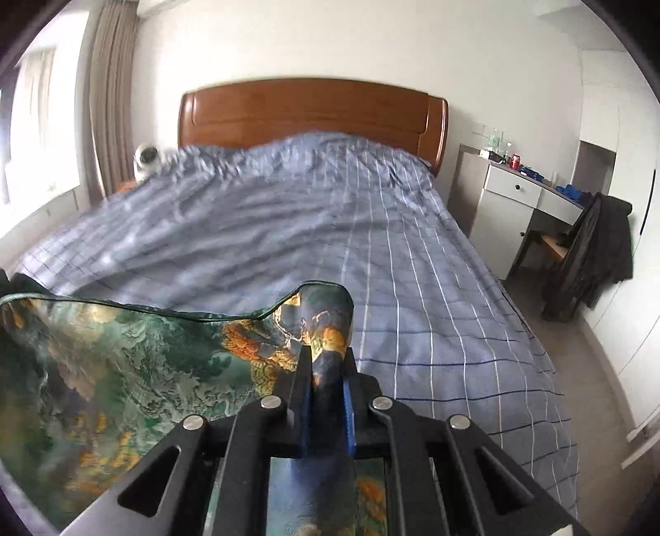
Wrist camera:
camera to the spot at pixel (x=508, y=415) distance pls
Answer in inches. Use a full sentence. In camera coordinates, the spot at pixel (x=508, y=415) has a depth of 9 inches.
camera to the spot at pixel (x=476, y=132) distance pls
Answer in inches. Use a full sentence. In camera coordinates, the spot at pixel (x=476, y=132) has a depth of 50 inches.
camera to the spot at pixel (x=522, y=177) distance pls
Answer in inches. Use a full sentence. In camera coordinates, the spot at pixel (x=522, y=177) has a depth of 40 inches.
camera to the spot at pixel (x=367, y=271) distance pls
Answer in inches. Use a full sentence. In camera coordinates, the spot at pixel (x=367, y=271) has a depth of 20 inches.
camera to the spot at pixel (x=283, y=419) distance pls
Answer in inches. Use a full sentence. In camera coordinates, the spot at pixel (x=283, y=419) has a depth of 3 inches.
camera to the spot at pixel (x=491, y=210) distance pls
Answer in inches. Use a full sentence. In camera coordinates, the spot at pixel (x=491, y=210) has a depth of 46 inches.
